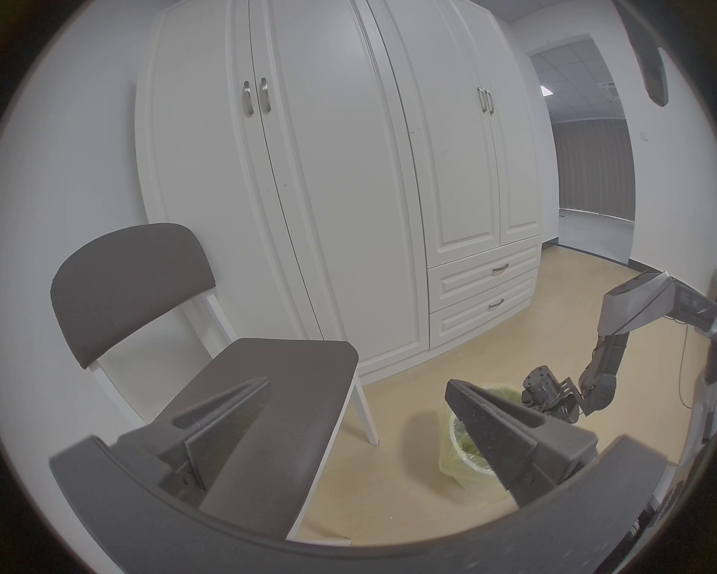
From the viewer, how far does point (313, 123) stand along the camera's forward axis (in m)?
0.404

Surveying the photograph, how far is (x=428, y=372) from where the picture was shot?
0.776 m

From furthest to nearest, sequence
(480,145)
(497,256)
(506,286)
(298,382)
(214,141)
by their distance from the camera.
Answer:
(506,286) → (497,256) → (480,145) → (214,141) → (298,382)

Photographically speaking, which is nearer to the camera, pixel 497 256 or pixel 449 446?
pixel 449 446

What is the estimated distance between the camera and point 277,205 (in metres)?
0.458

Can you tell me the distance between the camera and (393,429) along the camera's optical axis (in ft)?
1.885

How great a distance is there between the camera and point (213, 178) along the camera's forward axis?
383mm

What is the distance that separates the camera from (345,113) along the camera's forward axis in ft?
1.352

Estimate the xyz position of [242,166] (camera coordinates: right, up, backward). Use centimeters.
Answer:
(-29.2, 31.0, -39.7)

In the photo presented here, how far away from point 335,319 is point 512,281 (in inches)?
34.45

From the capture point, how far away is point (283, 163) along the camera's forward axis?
0.425 meters

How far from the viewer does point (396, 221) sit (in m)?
0.559

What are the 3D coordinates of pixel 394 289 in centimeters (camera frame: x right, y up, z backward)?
(12.3, -0.3, -63.9)

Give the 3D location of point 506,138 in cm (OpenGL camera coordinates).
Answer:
(61.3, 62.1, -54.6)

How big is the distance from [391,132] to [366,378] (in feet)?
2.881

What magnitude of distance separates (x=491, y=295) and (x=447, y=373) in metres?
0.409

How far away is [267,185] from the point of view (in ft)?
1.423

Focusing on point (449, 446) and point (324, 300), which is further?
point (324, 300)

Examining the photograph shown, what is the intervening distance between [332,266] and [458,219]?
468mm

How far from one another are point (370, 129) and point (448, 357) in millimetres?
930

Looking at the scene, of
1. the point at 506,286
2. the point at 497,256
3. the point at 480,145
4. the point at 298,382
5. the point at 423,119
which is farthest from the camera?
the point at 506,286

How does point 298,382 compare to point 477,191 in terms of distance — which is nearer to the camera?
point 298,382

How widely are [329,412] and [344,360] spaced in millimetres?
109
